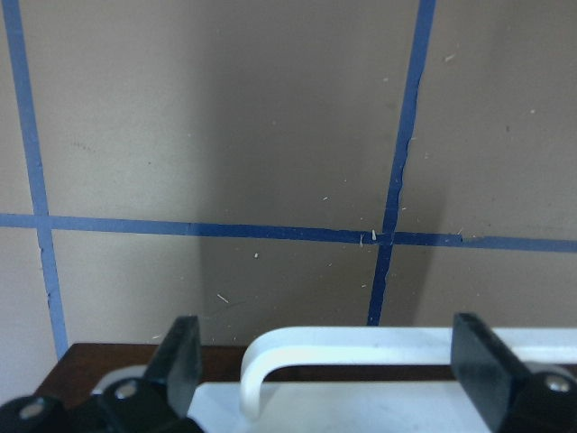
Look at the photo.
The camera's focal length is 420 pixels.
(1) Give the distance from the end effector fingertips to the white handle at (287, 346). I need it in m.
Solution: 0.019m
